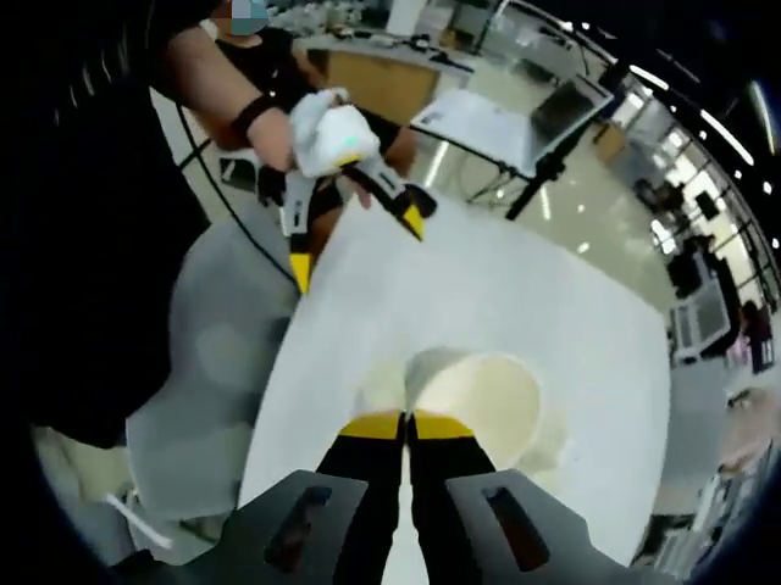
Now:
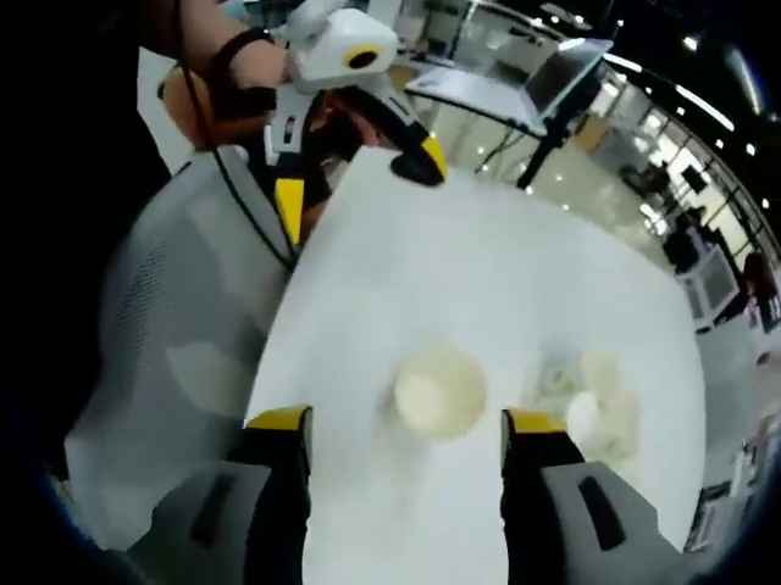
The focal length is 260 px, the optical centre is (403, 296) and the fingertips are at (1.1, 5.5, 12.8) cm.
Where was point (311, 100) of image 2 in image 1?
[315, 183]
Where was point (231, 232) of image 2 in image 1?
[251, 261]
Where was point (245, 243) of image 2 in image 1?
[262, 268]
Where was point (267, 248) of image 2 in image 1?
[278, 271]
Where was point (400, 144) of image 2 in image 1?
[389, 209]
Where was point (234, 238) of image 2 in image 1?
[254, 269]
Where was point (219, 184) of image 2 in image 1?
[240, 234]
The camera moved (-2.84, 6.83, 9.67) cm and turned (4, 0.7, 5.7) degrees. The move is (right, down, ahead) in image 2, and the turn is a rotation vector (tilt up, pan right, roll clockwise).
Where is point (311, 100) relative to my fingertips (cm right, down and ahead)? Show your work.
Same point in image 1: (315, 183)
Lens distortion: too large to triangulate
Depth by eye ≈ 15.1 cm
Right of the camera ≈ -7.2 cm
Down from the camera ≈ -15.5 cm
From the fingertips = (right, down, depth) − fingertips = (-7.2, -15.5, 15.1) − (1.1, 5.5, 12.8) = (-8.3, -21.0, 2.3) cm
Between the fingers? no
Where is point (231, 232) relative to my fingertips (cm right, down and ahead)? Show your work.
Same point in image 1: (251, 261)
Lens distortion: too large to triangulate
Depth by eye ≈ 21.0 cm
Right of the camera ≈ -17.1 cm
Down from the camera ≈ -6.4 cm
From the fingertips = (right, down, depth) − fingertips = (-17.1, -6.4, 21.0) − (1.1, 5.5, 12.8) = (-18.2, -11.9, 8.2) cm
Between the fingers? no
